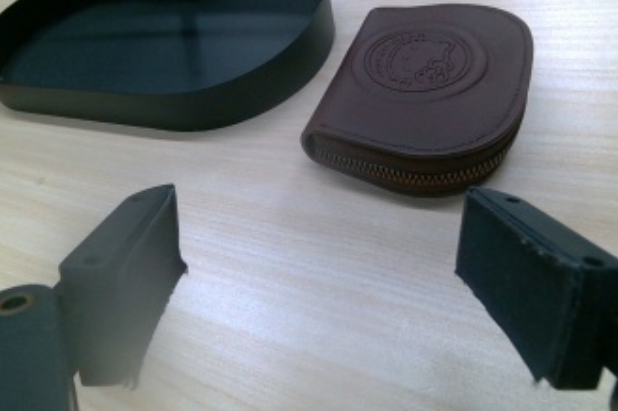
How wide must the gripper open to fit around the brown pouch? Tell me briefly.
Something like 85 millimeters.
Need the farther of the black oval tray and the brown pouch from the camera. Answer in a sentence.
It would be the black oval tray.
